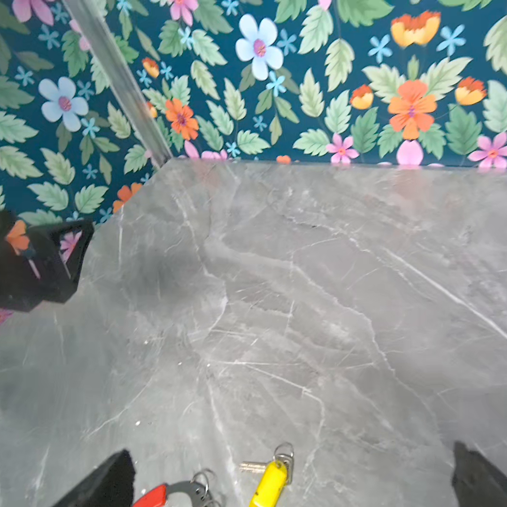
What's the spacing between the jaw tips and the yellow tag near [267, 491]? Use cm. 22.5
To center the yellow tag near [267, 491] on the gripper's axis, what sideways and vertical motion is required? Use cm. 2.1 to the left / 19.3 down
